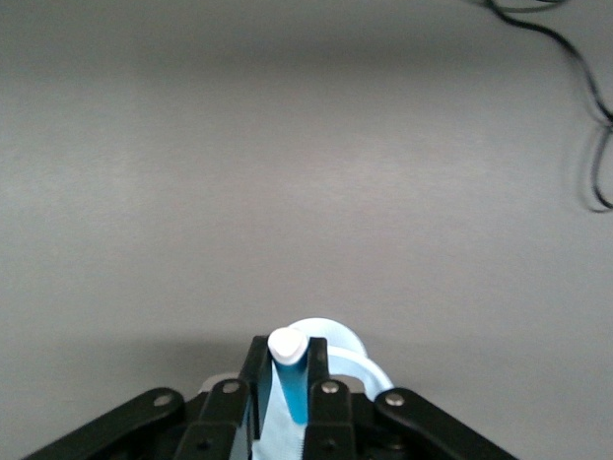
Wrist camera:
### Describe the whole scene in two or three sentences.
A black gripper at the bottom of the view holds a slim blue object with a rounded white end, and a pale blue curved item is right behind it. The rest of the view is mostly a plain grey surface, with a dark cable curling in the upper right corner.

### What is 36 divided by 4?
It is 9.

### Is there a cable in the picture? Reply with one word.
Yes

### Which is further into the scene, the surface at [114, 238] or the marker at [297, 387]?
the surface at [114, 238]

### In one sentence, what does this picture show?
It shows a black gripper holding a blue, white-tipped object over a mostly bare grey surface.

